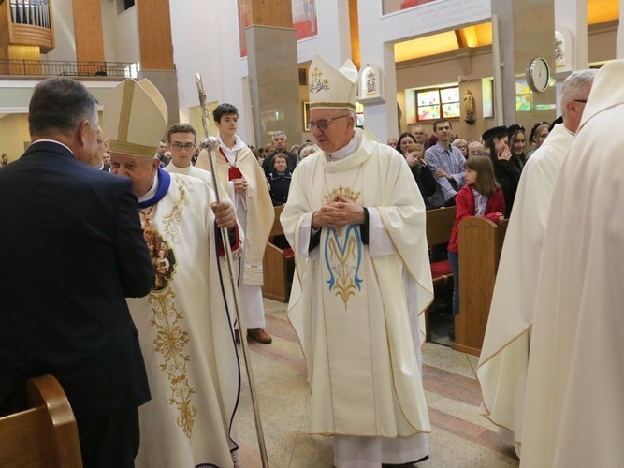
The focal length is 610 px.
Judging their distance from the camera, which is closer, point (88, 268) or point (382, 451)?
point (88, 268)

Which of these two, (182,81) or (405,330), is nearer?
(405,330)

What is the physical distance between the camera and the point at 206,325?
269 cm

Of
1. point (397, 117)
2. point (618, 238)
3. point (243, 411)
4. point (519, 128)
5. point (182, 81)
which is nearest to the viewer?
point (618, 238)

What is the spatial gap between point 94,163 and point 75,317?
1.62 metres

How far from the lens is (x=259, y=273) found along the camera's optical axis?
4850 mm

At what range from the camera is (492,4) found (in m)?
8.88

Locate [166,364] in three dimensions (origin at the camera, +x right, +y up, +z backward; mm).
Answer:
(-608, -548, -2532)

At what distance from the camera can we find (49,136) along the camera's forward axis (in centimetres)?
183

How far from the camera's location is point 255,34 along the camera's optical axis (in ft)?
33.4

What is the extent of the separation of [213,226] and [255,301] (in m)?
2.23

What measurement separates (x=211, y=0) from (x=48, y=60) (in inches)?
267

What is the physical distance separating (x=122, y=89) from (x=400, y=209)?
137 cm

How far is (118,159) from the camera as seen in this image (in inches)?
97.5

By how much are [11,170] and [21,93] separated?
1787cm

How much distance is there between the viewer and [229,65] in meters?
19.9

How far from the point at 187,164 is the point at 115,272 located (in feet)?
8.25

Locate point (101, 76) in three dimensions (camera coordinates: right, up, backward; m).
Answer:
(-6.74, 5.05, -19.29)

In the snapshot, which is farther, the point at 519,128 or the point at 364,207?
the point at 519,128

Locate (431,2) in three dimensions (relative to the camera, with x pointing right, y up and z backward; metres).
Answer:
(2.91, 5.64, -14.79)

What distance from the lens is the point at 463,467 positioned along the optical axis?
2935 millimetres

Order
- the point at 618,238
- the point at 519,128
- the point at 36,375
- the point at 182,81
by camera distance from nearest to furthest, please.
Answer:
the point at 618,238
the point at 36,375
the point at 519,128
the point at 182,81

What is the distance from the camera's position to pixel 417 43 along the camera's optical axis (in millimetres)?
19333
